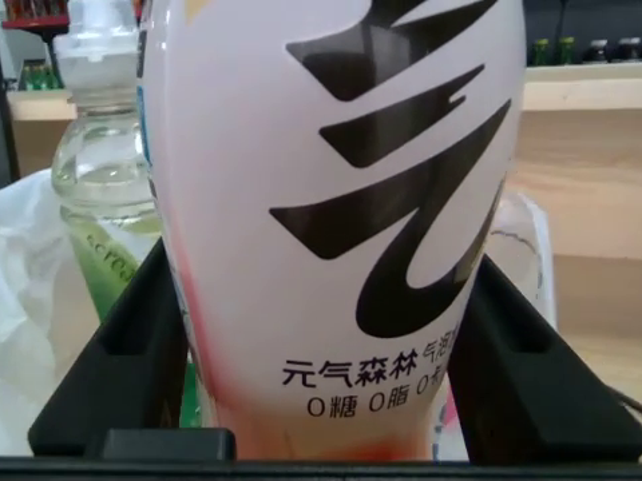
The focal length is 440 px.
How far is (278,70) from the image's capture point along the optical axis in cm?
5.2

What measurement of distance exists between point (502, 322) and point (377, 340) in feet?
0.114

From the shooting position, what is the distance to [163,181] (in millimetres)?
63

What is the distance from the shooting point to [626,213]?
43.0 cm

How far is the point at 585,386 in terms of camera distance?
0.253 feet

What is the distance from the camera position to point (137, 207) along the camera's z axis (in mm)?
168

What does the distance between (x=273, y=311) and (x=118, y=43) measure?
0.140m

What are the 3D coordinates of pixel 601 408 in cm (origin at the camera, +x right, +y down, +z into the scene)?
(4.4, 2.7, 7.3)

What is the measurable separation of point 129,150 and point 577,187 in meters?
0.407

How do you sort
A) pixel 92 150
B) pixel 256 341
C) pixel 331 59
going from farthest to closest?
1. pixel 92 150
2. pixel 256 341
3. pixel 331 59

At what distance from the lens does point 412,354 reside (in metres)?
0.078

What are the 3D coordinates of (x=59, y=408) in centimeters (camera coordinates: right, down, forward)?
(-4.1, 2.7, 6.5)

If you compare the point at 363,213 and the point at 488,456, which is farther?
the point at 488,456

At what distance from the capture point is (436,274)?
7.1 centimetres

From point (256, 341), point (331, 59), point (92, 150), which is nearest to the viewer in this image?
point (331, 59)

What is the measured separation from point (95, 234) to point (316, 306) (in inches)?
5.35

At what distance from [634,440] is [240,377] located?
0.200ft

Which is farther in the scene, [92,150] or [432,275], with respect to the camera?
[92,150]

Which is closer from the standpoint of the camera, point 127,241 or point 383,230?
point 383,230

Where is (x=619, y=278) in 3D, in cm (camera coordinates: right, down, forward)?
(26.6, 3.4, 41.6)

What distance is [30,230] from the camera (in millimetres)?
247

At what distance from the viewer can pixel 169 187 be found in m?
0.063

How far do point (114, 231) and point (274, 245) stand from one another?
0.427ft
